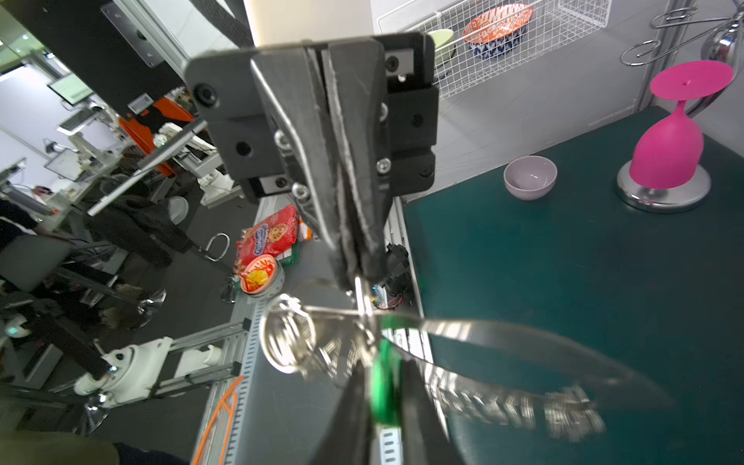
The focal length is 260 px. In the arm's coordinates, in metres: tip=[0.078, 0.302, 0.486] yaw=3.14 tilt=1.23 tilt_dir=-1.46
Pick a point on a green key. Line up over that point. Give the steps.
Green key: at (382, 394)
Going straight down, the gripper lands at: (477, 463)
Error right in the picture ~ 0.003 m
Error up in the picture ~ -0.009 m, ignoring height (the point only appears above the landing spot because of the viewpoint)
Picture right, in the arm's axes = (cos(yaw), sin(yaw)) = (cos(3.14), sin(3.14)) = (-1.000, 0.002)
Picture up, in the arm's axes = (-sin(yaw), cos(yaw)) = (-0.002, -1.000)
Move = error right * picture right + error up * picture up = 0.003 * (-1.000, 0.002) + (-0.009) * (-0.002, -1.000) = (-0.003, 0.009) m
Goal = tip + move = (0.078, 0.302) + (-0.003, 0.009) = (0.075, 0.311) m
Distance to move = sqrt((-0.003)**2 + 0.009**2) = 0.009 m
Lined up before the move (within 0.02 m)? 0.009 < 0.02, so yes
